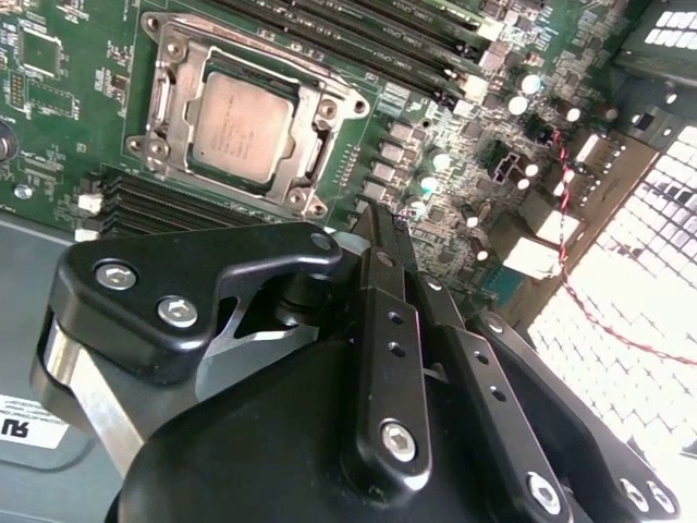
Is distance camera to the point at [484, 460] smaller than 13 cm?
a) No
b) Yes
b)
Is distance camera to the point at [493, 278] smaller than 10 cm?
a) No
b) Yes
a)
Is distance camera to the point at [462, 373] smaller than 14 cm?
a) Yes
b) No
a)
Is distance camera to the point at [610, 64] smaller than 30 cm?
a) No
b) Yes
b)
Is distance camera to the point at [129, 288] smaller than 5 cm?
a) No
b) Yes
a)
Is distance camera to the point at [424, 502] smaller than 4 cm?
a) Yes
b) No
b)
